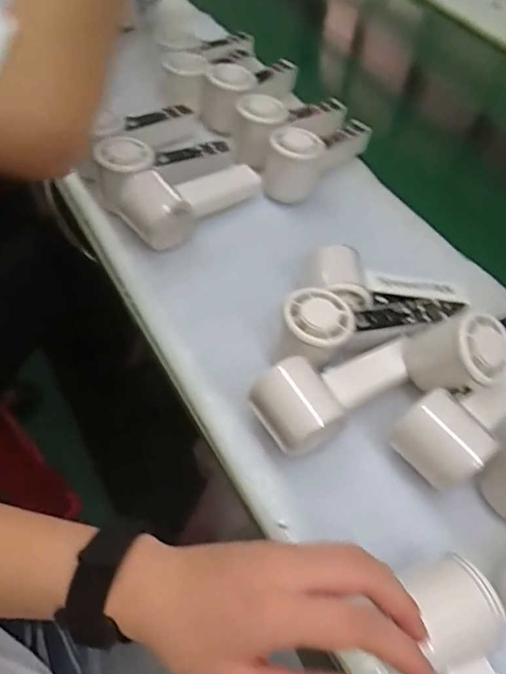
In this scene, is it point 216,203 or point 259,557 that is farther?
point 216,203

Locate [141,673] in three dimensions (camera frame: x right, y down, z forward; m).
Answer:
(-0.080, 0.241, 0.348)

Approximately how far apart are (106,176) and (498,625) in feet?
1.572

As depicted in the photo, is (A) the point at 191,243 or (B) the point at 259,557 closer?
(B) the point at 259,557

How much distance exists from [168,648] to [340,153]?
530 mm

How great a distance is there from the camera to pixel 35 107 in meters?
0.321

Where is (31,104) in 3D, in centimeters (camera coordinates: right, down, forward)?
(-13.7, -14.4, 31.7)

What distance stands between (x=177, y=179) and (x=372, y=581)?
43.0cm

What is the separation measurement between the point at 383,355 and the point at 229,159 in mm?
298

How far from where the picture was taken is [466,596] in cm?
29.5

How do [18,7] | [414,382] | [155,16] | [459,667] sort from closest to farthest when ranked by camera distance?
[459,667], [18,7], [414,382], [155,16]

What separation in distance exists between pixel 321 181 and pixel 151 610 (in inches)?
18.72

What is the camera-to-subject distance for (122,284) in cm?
49.3

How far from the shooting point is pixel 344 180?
1.875ft

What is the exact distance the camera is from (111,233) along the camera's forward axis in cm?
51.5

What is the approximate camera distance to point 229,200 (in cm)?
55.1

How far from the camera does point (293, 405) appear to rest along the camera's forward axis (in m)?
0.353

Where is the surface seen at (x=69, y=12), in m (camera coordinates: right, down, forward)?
(-0.116, -0.204, 0.326)

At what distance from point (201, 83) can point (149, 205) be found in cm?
24.7

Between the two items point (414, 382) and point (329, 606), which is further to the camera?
point (414, 382)

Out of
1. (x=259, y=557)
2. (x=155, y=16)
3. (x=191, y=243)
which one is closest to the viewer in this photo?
(x=259, y=557)

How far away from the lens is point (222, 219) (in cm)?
55.0

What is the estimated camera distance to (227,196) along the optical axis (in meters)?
0.550
